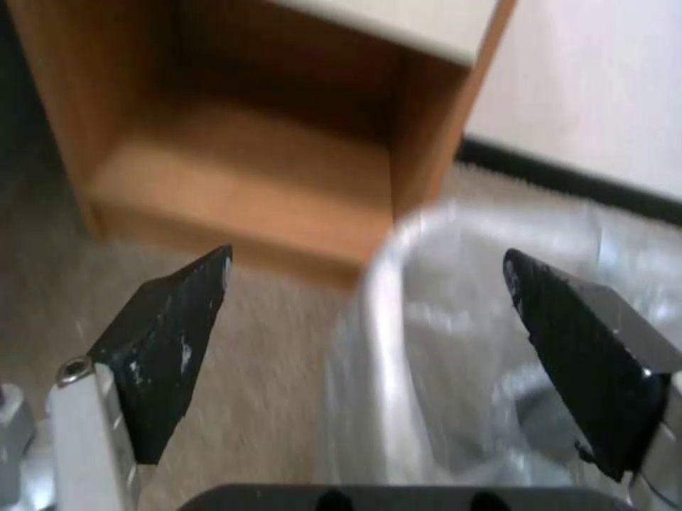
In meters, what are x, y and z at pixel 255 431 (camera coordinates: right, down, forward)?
(-0.093, 0.144, 0.370)

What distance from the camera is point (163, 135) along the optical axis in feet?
1.50

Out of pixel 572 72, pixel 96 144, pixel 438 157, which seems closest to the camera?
pixel 438 157

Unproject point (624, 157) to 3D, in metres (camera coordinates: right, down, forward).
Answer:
(0.557, -0.142, 0.666)

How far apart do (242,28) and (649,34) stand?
25.80 inches

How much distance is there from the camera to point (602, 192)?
0.71 meters

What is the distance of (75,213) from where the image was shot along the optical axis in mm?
441

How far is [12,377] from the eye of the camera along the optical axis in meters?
0.34

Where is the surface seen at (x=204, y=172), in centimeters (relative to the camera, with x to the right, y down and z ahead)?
(-17.6, -7.8, 44.1)

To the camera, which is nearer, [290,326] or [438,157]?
[438,157]

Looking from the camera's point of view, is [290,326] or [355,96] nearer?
[290,326]

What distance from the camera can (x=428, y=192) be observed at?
35.2 cm

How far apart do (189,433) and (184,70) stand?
1.348ft

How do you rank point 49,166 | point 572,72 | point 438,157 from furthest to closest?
1. point 572,72
2. point 49,166
3. point 438,157

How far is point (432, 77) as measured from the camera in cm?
38.1

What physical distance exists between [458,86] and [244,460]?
0.34 m

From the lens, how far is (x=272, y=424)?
0.38 metres

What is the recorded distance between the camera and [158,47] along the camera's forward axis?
1.639ft

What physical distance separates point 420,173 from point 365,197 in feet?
0.39

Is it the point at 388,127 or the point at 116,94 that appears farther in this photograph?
the point at 388,127

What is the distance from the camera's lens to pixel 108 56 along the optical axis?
388mm

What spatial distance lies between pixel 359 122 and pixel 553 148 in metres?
0.40

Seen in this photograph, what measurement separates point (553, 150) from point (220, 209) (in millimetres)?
628
